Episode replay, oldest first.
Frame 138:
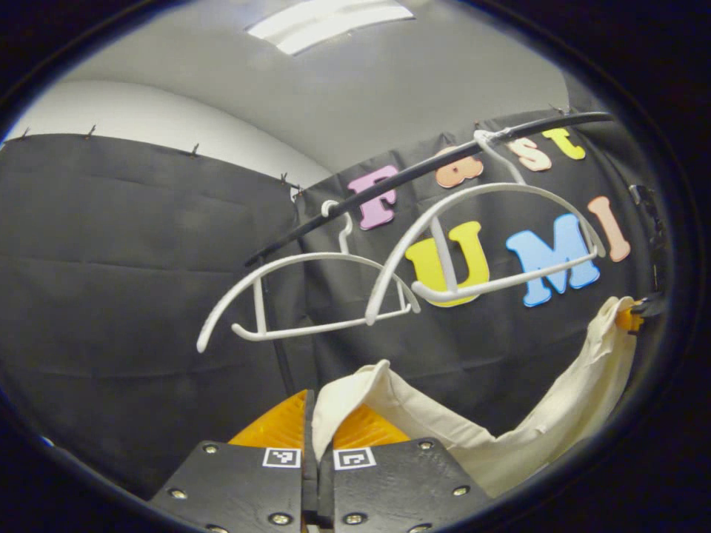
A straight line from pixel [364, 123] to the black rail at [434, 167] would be 239.8 cm long.
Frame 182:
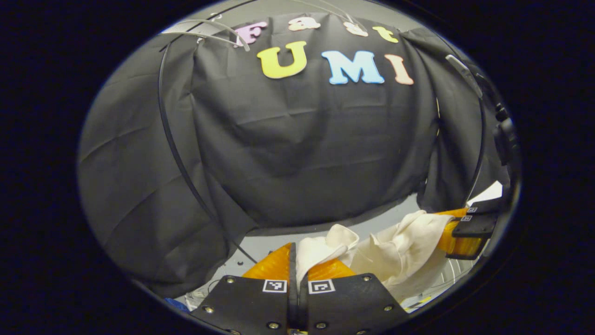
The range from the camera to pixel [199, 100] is 66.7 cm.
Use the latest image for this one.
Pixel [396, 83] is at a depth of 59.3 cm.
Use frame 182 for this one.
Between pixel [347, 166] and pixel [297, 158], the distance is 29.5 cm.
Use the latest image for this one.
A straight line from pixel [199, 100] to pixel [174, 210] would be 73.7 cm long.
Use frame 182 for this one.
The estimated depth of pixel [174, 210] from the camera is 57.6 cm.
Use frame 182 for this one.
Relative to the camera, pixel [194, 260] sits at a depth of 61.5 cm.
